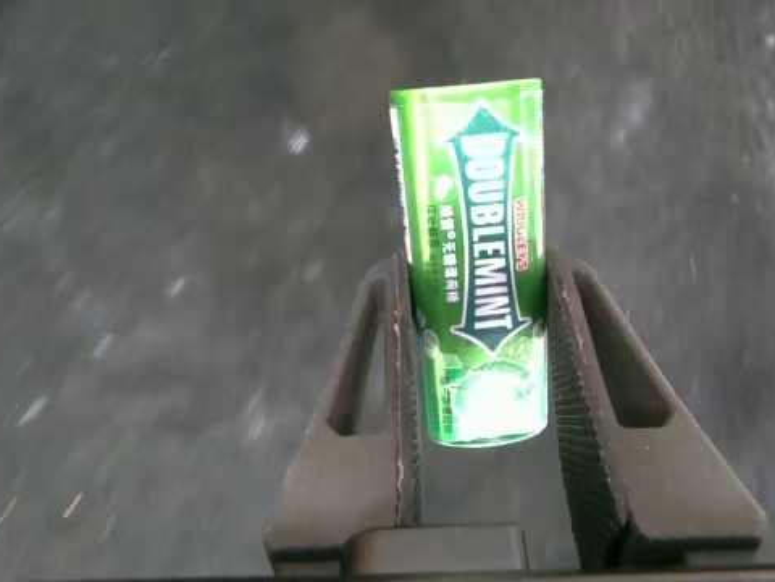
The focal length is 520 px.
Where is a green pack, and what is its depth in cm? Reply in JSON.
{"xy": [469, 126], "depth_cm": 9.7}
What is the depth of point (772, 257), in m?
0.242
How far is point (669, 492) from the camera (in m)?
0.069
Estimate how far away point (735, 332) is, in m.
0.236
